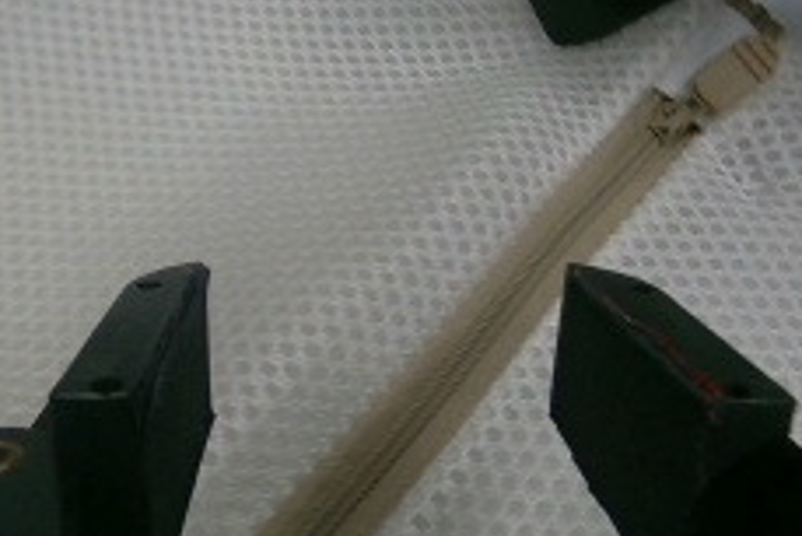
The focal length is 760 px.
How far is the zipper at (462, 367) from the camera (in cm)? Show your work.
True size: about 1.4 cm
Edge pixels: (430, 340), (489, 391)
Size in the image = sqrt((489 - 430)^2 + (391 - 340)^2) = 78 px
Depth = focal length * true size / size in the image = 760 * 1.4 / 78 = 13.6 cm
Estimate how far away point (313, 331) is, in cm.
14.5
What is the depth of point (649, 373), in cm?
7.9
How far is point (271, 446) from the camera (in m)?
0.133
